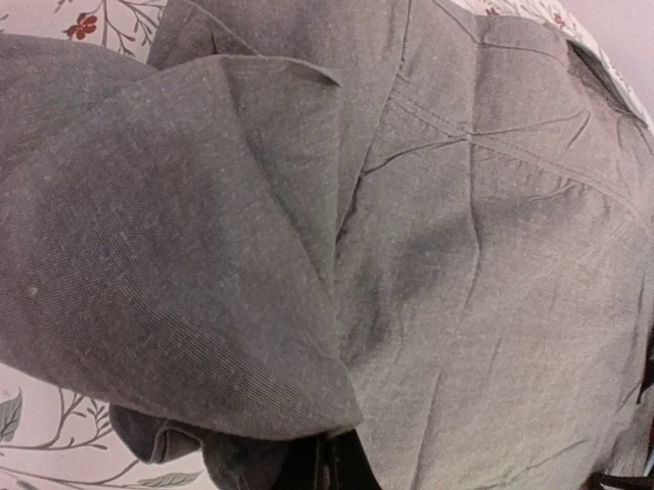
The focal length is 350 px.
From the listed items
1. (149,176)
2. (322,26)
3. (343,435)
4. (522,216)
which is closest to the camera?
(343,435)

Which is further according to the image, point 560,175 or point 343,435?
point 560,175

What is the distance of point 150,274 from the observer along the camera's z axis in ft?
0.31

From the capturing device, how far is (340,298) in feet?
0.52

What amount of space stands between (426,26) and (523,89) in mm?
82

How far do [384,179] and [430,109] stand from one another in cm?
4.6

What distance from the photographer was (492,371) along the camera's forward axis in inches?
7.77

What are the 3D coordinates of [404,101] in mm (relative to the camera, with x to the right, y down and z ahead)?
(38, -66, 155)

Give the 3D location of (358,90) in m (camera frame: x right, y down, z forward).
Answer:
(0.015, -0.067, 0.146)

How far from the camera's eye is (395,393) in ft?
0.55

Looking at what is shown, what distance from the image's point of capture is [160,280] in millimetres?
95

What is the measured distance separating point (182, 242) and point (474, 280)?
0.15 m

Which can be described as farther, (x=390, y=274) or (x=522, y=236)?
(x=522, y=236)

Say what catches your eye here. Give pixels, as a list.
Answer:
- shirt [204,255]

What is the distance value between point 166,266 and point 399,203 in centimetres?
10.7

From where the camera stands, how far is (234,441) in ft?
0.32

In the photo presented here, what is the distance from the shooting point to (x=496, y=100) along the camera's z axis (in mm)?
177

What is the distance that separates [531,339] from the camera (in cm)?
21.0
